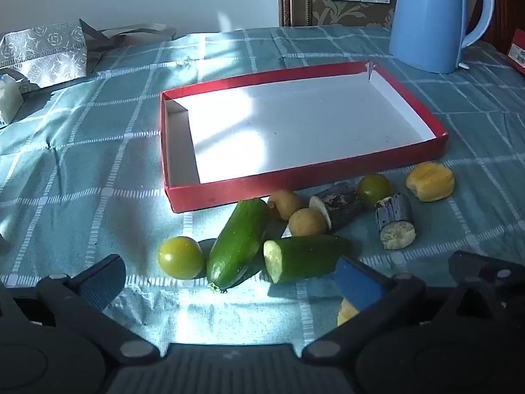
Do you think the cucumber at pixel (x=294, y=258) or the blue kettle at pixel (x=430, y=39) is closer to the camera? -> The cucumber.
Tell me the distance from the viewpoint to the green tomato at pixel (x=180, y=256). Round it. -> About 0.23 metres.
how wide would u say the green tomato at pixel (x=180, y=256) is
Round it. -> About 0.03 metres.
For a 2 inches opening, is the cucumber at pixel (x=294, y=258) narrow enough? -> Yes.
